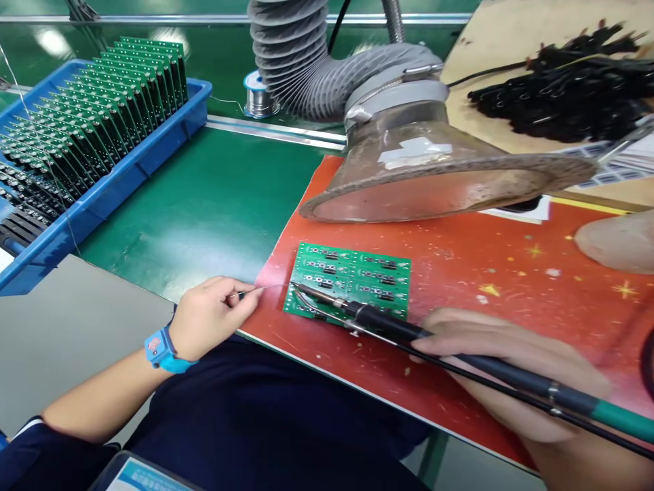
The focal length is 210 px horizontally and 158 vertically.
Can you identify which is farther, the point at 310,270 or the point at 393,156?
the point at 310,270

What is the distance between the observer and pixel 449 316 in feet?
0.776

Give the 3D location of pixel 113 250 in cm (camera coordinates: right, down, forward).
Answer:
(-30.2, 1.3, 22.5)

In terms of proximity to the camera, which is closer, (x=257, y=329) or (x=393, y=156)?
(x=393, y=156)

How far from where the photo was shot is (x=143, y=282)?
0.226m

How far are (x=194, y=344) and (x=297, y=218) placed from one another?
0.805ft

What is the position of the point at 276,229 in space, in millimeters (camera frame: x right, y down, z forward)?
(-63, -30, 316)

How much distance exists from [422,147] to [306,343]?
26.8cm

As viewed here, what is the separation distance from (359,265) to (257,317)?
147mm

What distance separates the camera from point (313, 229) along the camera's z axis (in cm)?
33.1

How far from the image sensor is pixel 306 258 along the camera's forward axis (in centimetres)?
29.0

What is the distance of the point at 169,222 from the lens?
26.7 centimetres

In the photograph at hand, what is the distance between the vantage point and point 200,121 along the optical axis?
0.330m

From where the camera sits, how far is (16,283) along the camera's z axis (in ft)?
0.421

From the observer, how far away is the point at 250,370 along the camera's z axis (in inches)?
11.44

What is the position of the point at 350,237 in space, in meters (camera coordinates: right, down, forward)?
(0.028, -0.014, 0.343)

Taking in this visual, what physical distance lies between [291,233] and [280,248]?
3.3 centimetres

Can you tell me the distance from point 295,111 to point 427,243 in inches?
11.44

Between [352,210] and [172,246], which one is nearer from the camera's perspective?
[172,246]

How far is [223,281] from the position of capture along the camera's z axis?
0.676ft

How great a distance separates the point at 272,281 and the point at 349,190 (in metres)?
0.168
